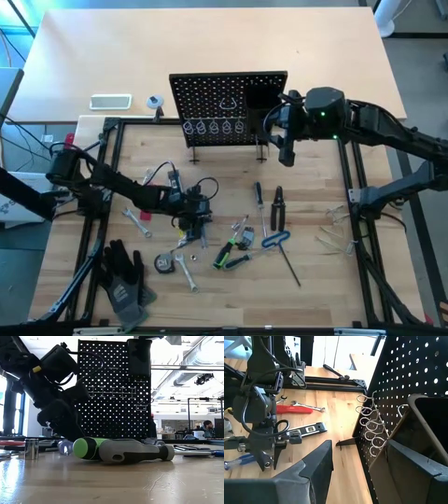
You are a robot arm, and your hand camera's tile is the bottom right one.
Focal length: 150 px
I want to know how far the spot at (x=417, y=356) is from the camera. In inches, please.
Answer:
8.8 in or so.
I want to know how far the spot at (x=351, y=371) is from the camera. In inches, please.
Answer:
32.1 in or so.
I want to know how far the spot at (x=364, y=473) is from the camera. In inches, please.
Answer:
18.8 in or so.
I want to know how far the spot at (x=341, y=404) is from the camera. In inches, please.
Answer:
26.2 in or so.
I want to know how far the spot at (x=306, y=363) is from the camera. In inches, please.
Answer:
38.7 in or so.
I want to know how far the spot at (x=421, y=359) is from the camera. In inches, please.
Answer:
8.6 in or so.
